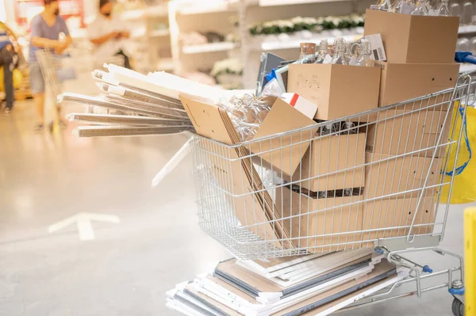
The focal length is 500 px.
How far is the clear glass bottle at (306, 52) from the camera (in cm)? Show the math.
Opposite edges: (307, 42), (307, 62)
True span ~ 7.5 cm
Span in the image = 62 - 42 = 20 px
Depth = focal length * true span / span in the image = 500 * 7.5 / 20 = 187.5 cm
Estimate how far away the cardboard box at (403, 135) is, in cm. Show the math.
Opposite edges: (367, 131), (448, 134)
True span ~ 28.1 cm
Span in the image = sqrt((448 - 367)**2 + (134 - 131)**2) = 81 px
Depth = focal length * true span / span in the image = 500 * 28.1 / 81 = 173.5 cm
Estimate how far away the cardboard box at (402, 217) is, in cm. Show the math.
Opposite edges: (363, 220), (434, 214)
True span ~ 26.1 cm
Span in the image = sqrt((434 - 363)**2 + (220 - 214)**2) = 71 px
Depth = focal length * true span / span in the image = 500 * 26.1 / 71 = 183.8 cm
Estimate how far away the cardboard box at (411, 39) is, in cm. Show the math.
Opposite edges: (363, 34), (456, 42)
True span ~ 31.6 cm
Span in the image = sqrt((456 - 363)**2 + (42 - 34)**2) = 93 px
Depth = focal length * true span / span in the image = 500 * 31.6 / 93 = 169.9 cm
